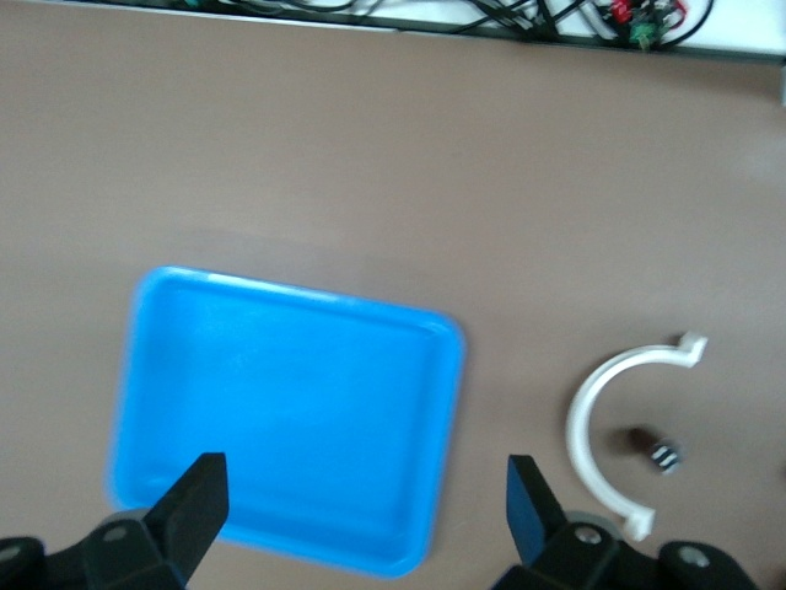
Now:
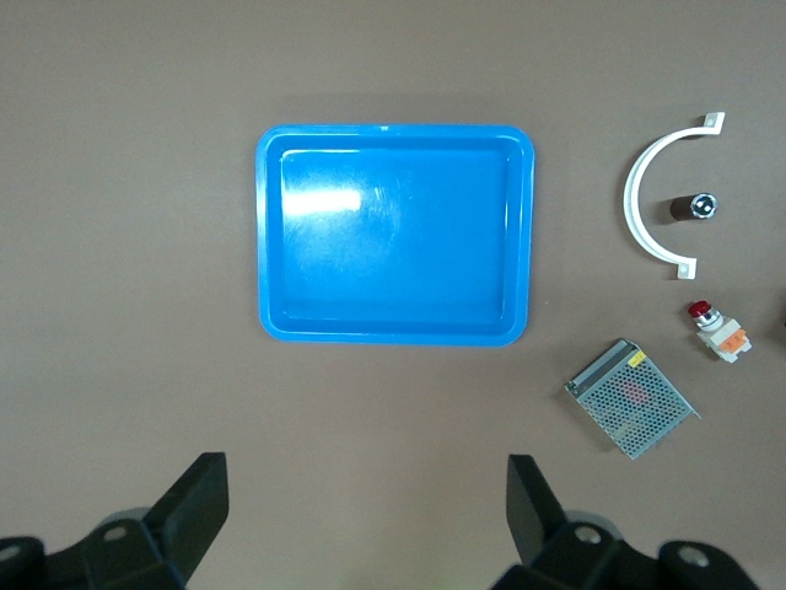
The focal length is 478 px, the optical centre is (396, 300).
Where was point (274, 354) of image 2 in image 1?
hidden
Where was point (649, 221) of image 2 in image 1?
[599, 450]
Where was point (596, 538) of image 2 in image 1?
on the gripper
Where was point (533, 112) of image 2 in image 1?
[472, 294]
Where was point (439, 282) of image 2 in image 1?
[330, 476]
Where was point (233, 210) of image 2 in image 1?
[104, 346]
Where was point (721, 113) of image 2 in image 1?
[703, 338]
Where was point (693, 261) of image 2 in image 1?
[650, 512]
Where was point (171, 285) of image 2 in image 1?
[16, 419]
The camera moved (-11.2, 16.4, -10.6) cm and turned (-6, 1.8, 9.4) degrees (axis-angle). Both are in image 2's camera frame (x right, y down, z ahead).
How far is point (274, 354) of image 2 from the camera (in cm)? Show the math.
In image 1: hidden, so can't triangulate
Depth by eye ≈ 63.2 cm
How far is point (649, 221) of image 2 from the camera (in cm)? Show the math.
In image 1: (599, 450)
Lens distortion: small
With the camera's turn undone = (599, 450) rotated by (6, -1.8, -9.4) degrees = (594, 363)
Shift in y = 363 − 221 = 142 px
Pixels from centre = 363 − 300 = 63 px
Depth = (focal length × move down − pixels from centre × move ahead) ÷ shift = (478 × 16.4 − 63 × (-10.6)) ÷ 142 = (7839.2 − (-667.8)) ÷ 142 = 8507 ÷ 142 = 59.9 cm
